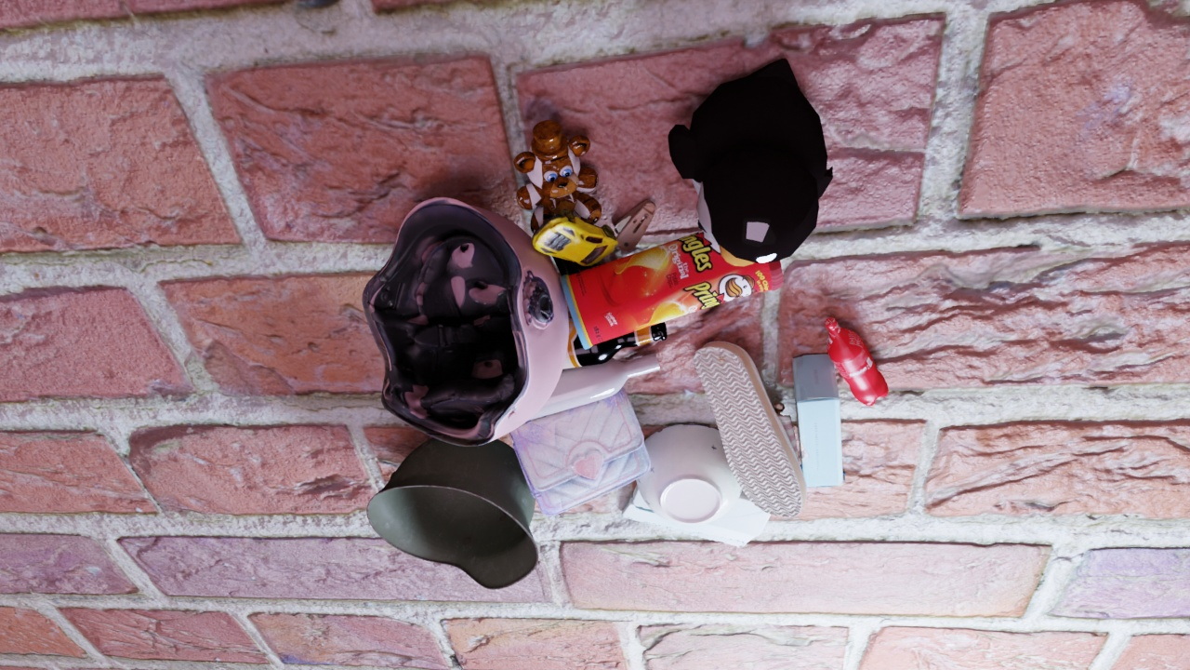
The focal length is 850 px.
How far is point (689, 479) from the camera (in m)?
1.116
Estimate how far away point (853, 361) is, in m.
0.984
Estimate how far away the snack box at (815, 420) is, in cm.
106.3
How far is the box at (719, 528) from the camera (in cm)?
125.2
